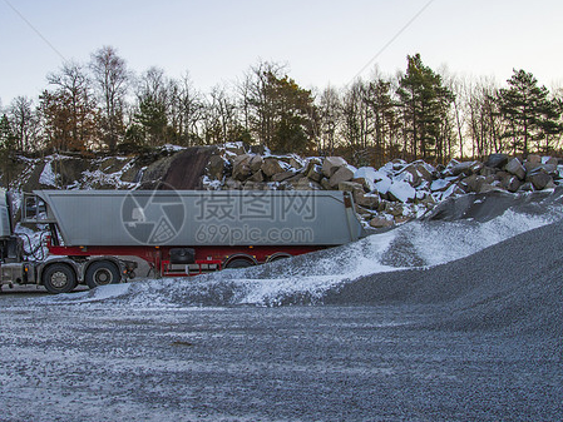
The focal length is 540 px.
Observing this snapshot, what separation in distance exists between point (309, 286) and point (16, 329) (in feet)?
21.9

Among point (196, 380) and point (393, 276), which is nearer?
point (196, 380)

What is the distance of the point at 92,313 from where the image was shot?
1049cm

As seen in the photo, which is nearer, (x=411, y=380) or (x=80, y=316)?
(x=411, y=380)

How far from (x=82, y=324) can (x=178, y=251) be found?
778cm

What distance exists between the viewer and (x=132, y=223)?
1635cm

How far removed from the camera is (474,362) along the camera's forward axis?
21.0 ft

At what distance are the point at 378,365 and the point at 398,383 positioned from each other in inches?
31.6

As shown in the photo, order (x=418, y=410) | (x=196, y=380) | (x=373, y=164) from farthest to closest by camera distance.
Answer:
(x=373, y=164)
(x=196, y=380)
(x=418, y=410)

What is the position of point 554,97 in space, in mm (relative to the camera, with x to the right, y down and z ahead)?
(21288, -8976, 45711)

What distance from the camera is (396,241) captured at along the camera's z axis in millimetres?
15873

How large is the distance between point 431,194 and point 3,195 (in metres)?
19.7

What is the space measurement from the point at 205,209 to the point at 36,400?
12357 millimetres

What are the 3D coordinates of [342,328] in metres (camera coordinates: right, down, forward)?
(0.94, 1.87, 8.75)

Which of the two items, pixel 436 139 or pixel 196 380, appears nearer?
pixel 196 380

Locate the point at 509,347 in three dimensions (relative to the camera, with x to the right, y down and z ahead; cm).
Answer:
(282, 172, 718)

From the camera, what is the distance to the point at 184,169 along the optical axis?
3255 cm

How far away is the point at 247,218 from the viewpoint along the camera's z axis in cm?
1716

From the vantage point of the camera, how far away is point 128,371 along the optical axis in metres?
5.75

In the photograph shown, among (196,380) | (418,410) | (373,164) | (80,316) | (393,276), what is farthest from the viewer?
(373,164)

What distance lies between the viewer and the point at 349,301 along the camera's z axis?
40.1ft

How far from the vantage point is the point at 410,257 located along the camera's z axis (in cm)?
1515

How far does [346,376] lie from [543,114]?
146ft
